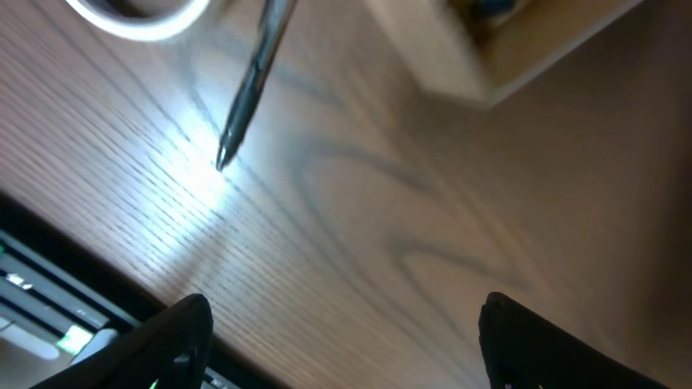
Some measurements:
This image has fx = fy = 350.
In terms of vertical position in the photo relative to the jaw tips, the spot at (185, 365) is further down.
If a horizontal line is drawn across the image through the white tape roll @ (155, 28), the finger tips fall below it.
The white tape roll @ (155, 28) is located 7 in from the end effector's fingertips.
